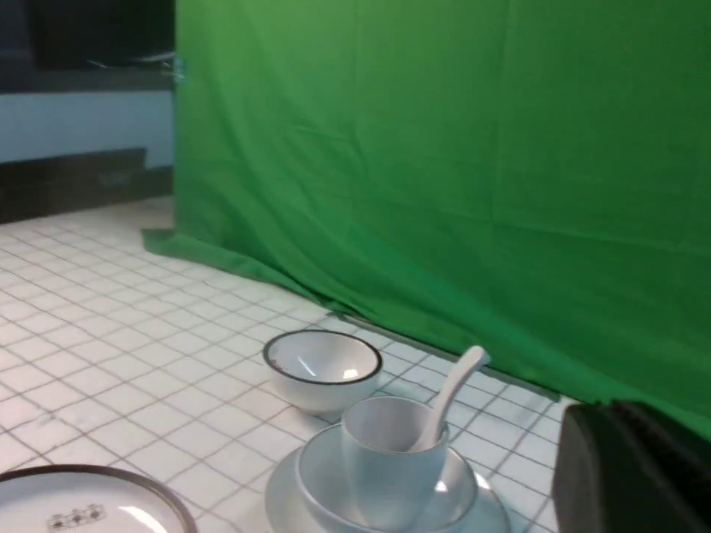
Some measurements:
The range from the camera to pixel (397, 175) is 79 cm.
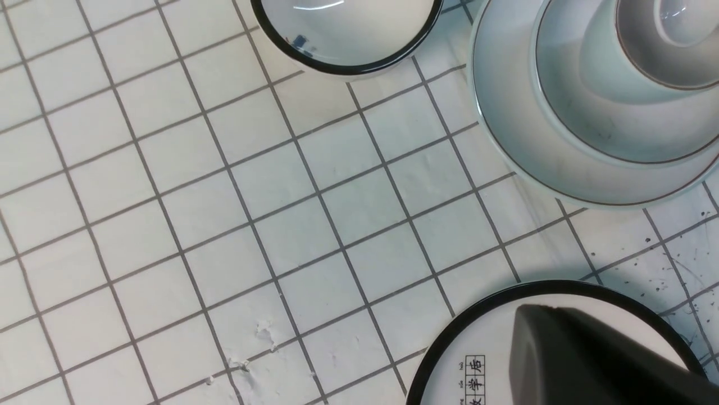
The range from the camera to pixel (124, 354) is 31 cm.
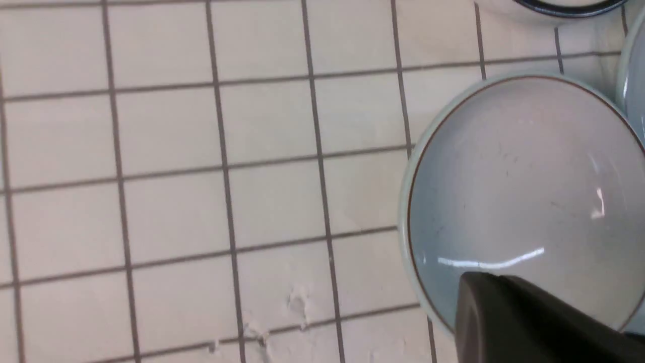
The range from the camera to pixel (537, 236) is 25 cm.
